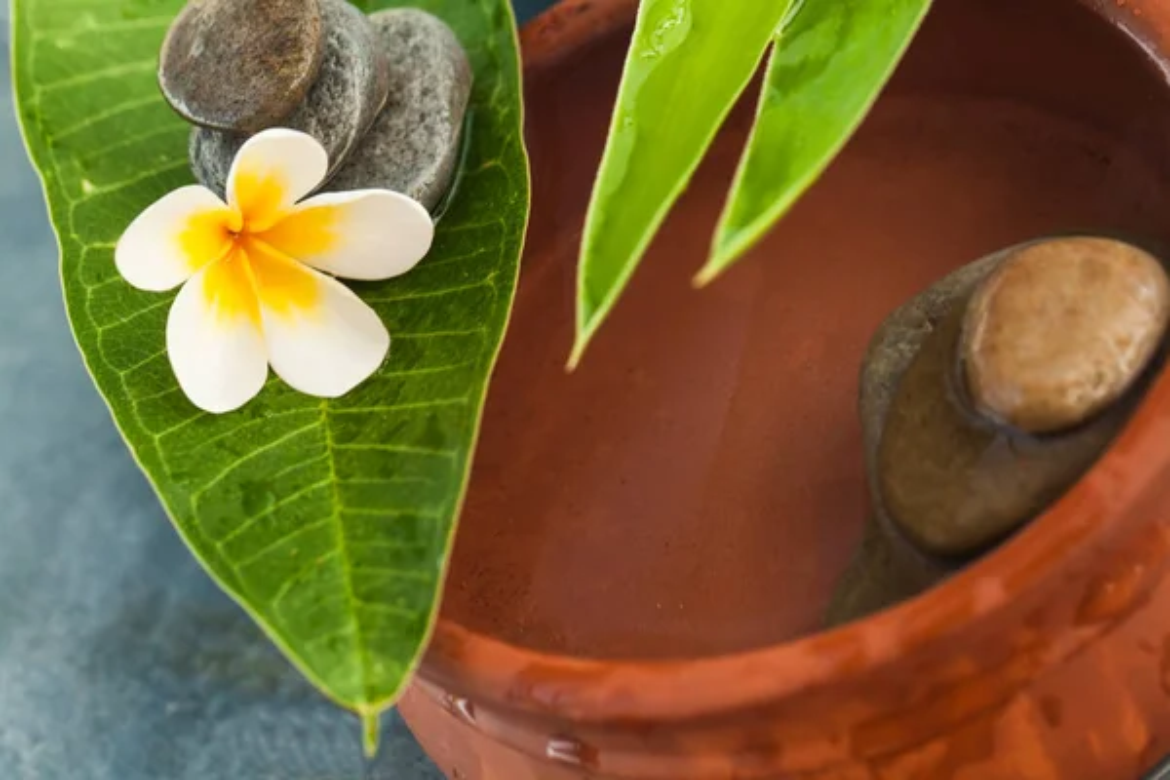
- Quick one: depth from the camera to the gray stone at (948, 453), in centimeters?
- 46.0 cm
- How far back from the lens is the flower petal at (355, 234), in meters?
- 0.518 m
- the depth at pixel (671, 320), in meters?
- 0.586 m
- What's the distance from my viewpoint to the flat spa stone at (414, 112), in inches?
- 21.4 in
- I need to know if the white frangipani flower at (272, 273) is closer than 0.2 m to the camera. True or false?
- false
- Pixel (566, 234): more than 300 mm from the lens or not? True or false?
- true
